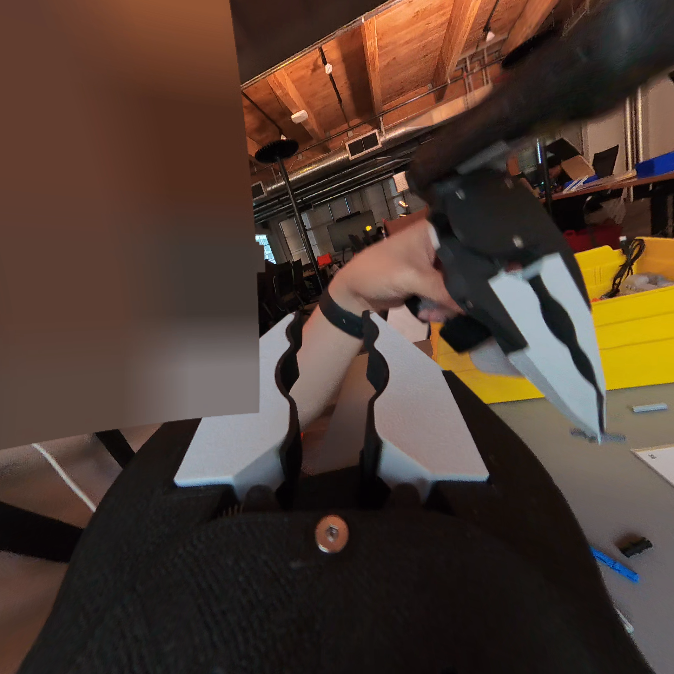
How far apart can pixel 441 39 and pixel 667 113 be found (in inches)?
151.54

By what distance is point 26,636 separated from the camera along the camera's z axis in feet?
0.575

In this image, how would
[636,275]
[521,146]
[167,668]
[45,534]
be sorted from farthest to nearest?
[636,275]
[45,534]
[521,146]
[167,668]

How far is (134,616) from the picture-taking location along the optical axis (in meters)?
0.041

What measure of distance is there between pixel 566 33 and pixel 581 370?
5.93 inches

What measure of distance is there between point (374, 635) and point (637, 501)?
0.258 meters

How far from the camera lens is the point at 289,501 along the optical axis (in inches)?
10.43

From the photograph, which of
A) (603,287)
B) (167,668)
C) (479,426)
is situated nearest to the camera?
(167,668)

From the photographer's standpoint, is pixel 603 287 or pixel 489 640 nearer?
pixel 489 640

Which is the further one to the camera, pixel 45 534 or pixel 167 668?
pixel 45 534

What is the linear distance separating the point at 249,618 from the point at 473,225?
0.178 metres

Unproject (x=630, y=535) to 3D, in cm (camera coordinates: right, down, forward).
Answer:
(18.1, 12.3, 17.5)

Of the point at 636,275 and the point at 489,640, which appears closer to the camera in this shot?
the point at 489,640

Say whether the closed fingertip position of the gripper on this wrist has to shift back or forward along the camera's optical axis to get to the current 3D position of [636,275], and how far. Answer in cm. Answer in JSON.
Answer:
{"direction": "forward", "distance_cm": 20.6}

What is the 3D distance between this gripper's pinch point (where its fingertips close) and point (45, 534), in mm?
252

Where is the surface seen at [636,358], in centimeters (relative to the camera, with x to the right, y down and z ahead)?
(28.2, 2.0, 26.6)

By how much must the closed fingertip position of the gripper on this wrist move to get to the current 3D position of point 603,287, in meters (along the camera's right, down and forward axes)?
(0.391, -0.059, 0.259)

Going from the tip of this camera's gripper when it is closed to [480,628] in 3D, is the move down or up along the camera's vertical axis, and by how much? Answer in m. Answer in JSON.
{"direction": "down", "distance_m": 0.055}

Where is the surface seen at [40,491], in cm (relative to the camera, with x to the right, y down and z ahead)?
(-22.2, 11.6, 21.2)

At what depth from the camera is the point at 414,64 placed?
4.924 metres

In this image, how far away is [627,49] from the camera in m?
0.088

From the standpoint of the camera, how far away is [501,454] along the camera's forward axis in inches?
2.67

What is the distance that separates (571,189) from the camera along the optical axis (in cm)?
275.2

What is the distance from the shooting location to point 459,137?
0.471ft

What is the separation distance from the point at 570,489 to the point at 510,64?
3.414 m

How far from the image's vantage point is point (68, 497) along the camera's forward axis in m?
0.221

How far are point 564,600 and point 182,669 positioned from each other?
2.26 inches
